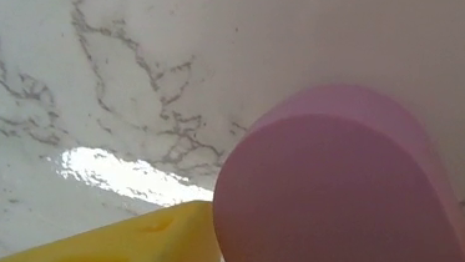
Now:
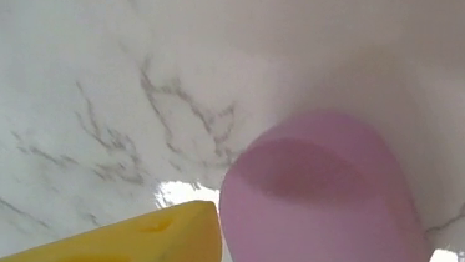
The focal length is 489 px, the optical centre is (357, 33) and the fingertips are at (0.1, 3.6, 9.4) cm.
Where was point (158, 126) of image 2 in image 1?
[89, 76]
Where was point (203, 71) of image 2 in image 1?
[158, 13]
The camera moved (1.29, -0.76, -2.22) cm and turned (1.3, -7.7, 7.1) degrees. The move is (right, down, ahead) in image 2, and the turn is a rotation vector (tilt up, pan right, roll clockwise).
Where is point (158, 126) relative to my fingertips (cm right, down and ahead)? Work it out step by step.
In image 1: (89, 76)
Lens distortion: small, but the parallax is too slight for a reliable depth
Estimated depth ≈ 13.9 cm
Right of the camera = (x - centre x) * depth / focal length = (158 - 357) * 13.9 / 489 = -5.7 cm
Down from the camera = (y - centre y) * depth / focal length = (126 - 33) * 13.9 / 489 = 2.6 cm
From the fingertips = (right, down, depth) - fingertips = (-5.7, 2.6, 13.9) - (0.1, 3.6, 9.4) = (-5.8, -1.0, 4.5) cm
Between the fingers? no
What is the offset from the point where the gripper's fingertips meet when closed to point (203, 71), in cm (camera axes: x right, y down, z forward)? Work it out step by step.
In image 1: (158, 13)
Lens distortion: small
With the camera's turn undone = (158, 13) rotated by (-1.3, 7.7, -7.1) degrees = (231, 44)
Parallax in x = 231 - 203 = 28 px
Pixels from centre = 231 - 357 = -126 px
Depth = (focal length * move right - pixels from centre * move ahead) / parallax = (489 * 1.29 - (-126) * (-2.22)) / 28 = (630.81 - 279.72) / 28 = 351.09 / 28 = 12.5 cm
Right of the camera = (x - centre x) * depth / focal length = (203 - 357) * 12.5 / 489 = -3.9 cm
Down from the camera = (y - centre y) * depth / focal length = (71 - 33) * 12.5 / 489 = 1.0 cm
From the fingertips = (right, down, depth) - fingertips = (-3.9, 1.0, 12.5) - (0.1, 3.6, 9.4) = (-4.0, -2.6, 3.1) cm
Between the fingers? no
